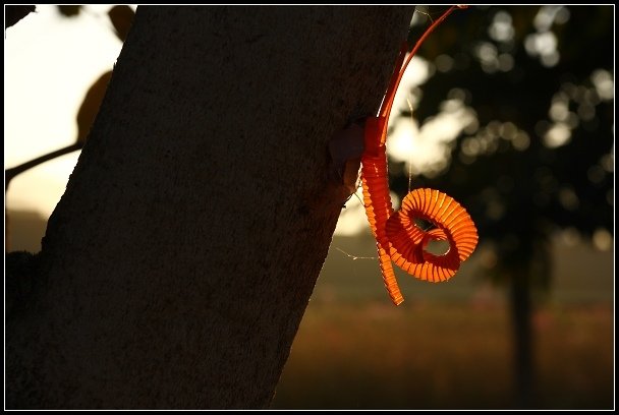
<question>Estimate depth: the orange plastic tubing at 412,210. I need it in cm. Just the number.</question>
<answer>78.9</answer>
<question>What's the 3D distance the tree trunk at 199,211 to the orange plastic tubing at 412,210? I need it in cm. Just the number.</question>
<answer>16.9</answer>
<question>Need depth of the tree trunk at 199,211 from the camera. I need it in cm. Just the number.</question>
<answer>69.0</answer>
